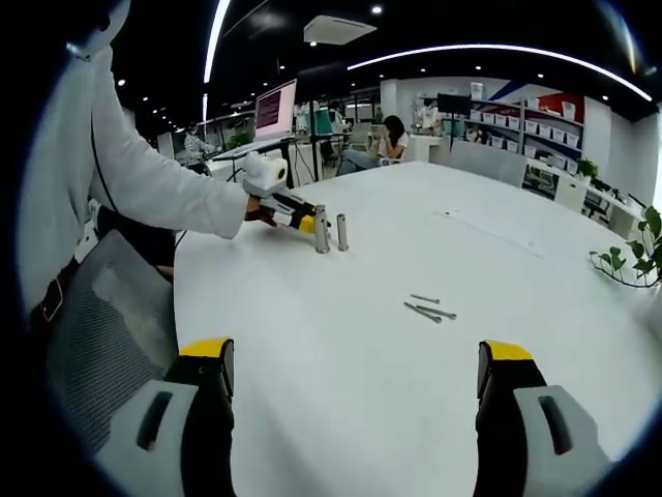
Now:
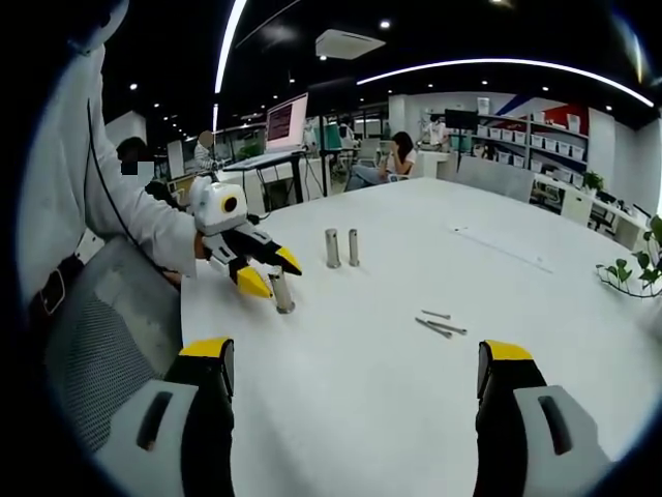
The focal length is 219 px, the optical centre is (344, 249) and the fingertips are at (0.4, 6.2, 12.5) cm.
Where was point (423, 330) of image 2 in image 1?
[413, 316]
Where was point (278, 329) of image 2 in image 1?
[269, 317]
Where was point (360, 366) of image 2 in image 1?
[350, 352]
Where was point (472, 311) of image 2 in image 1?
[462, 296]
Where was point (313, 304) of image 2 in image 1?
[304, 291]
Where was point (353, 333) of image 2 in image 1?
[342, 319]
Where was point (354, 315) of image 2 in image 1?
[343, 300]
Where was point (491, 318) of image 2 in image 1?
[482, 303]
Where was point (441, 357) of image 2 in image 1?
[431, 345]
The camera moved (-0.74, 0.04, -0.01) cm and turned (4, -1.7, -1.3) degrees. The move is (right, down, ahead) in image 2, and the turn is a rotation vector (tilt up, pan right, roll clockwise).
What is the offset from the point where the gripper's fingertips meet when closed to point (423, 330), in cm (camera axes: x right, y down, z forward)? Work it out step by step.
In image 1: (413, 316)
Lens distortion: small
Corrected for the turn = (413, 316) rotated by (-4, 1.7, 1.3) degrees = (420, 336)
Parallax in y = 336 - 330 = 6 px, too small to triangulate
Depth ~ 23.6 cm
Right of the camera ~ 9.4 cm
Down from the camera ~ 9.7 cm
Offset = (right, down, depth) - fingertips = (9.4, 9.7, 23.6) - (0.4, 6.2, 12.5) = (9.0, 3.5, 11.1) cm
Between the fingers? no
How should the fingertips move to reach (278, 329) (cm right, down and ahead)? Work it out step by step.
In image 1: (269, 317)
Lens distortion: small
Corrected for the turn = (269, 317) rotated by (-4, 1.7, 1.3) degrees = (273, 332)
Parallax in x = 273 - 278 = -5 px, too small to triangulate
Depth ~ 25.0 cm
Right of the camera ~ -8.2 cm
Down from the camera ~ 10.0 cm
Offset = (right, down, depth) - fingertips = (-8.2, 10.0, 25.0) - (0.4, 6.2, 12.5) = (-8.6, 3.8, 12.5) cm
Between the fingers? no
